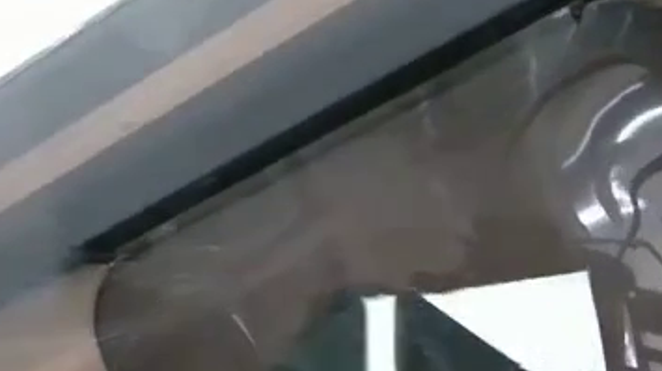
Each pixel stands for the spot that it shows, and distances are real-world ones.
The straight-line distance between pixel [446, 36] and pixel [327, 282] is sixty-eight millimetres.
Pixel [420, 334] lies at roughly eighty-five millimetres from the camera.
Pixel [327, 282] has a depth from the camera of one hundred fifty-eight millimetres.
